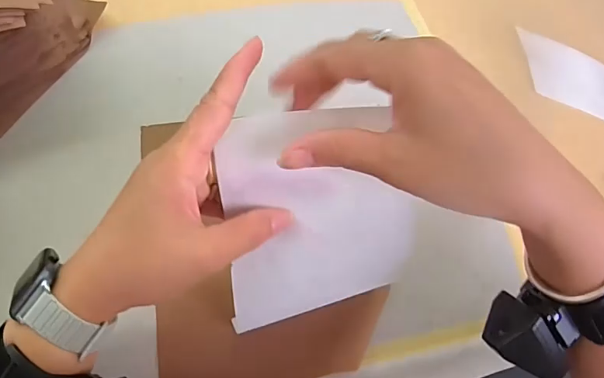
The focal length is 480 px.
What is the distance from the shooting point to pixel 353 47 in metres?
0.21

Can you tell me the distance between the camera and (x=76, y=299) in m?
0.22

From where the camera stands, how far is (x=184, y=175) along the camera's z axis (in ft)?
0.75

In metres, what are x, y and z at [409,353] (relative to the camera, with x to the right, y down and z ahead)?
(0.086, 0.120, 0.343)

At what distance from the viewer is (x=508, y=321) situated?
23.0cm

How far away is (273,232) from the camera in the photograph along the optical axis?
0.850ft

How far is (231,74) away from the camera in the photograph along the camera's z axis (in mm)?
240

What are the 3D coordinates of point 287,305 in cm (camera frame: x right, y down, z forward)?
(-0.9, 7.3, 29.7)

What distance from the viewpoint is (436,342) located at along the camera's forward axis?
35.2cm

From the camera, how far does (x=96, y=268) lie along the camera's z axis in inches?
8.58

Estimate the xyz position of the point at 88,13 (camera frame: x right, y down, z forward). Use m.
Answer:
(-0.207, -0.191, 0.436)

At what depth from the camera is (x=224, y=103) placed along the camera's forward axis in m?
0.24
